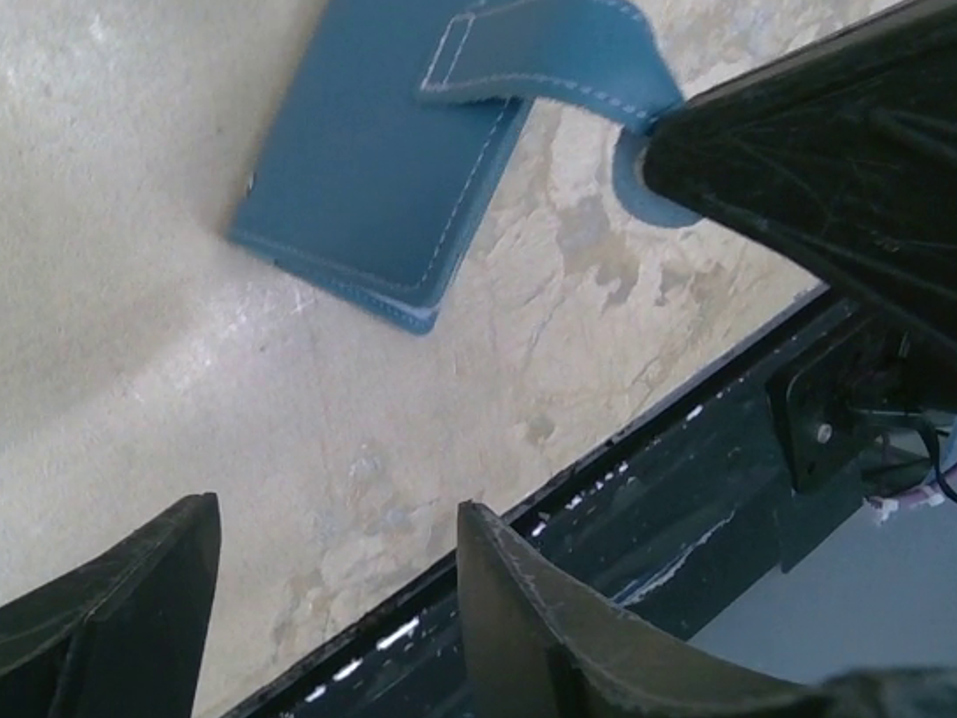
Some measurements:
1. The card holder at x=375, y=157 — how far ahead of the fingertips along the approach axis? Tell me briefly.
3 inches from the fingertips.
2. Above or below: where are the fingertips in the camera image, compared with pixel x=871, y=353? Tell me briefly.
The fingertips appear below pixel x=871, y=353 in the camera image.
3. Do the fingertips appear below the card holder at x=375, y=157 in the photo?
Yes.
